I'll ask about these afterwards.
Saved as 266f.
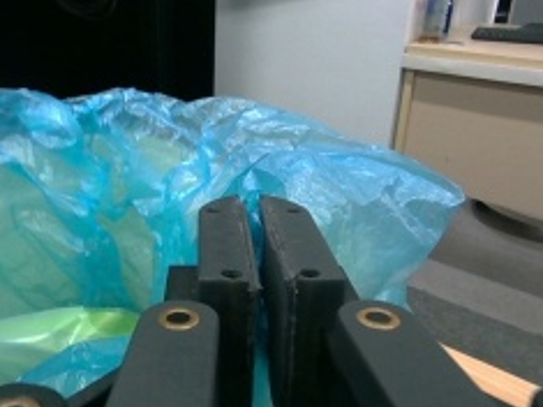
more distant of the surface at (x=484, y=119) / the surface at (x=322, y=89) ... surface at (x=322, y=89)
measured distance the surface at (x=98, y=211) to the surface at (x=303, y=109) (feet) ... 5.2
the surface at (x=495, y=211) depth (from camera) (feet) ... 7.0
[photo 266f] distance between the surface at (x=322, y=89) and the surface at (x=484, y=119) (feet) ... 1.6
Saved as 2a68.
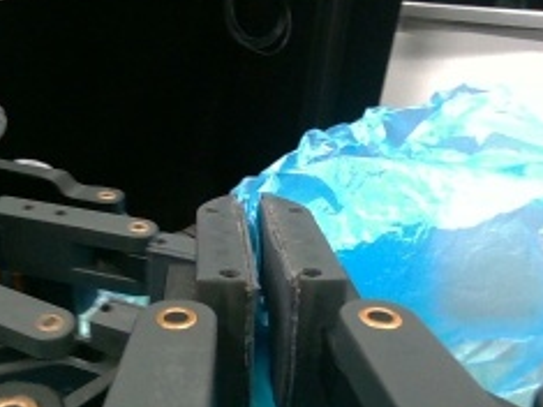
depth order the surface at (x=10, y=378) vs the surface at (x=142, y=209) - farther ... surface at (x=142, y=209)
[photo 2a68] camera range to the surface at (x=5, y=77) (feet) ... 3.8
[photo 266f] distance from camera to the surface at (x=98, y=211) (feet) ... 0.7
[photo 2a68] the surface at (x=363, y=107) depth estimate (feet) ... 5.3
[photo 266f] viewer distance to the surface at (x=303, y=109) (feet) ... 5.7
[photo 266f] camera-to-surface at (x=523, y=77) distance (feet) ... 4.4
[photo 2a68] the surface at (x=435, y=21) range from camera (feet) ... 5.4
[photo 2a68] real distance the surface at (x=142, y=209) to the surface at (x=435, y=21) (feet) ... 3.6
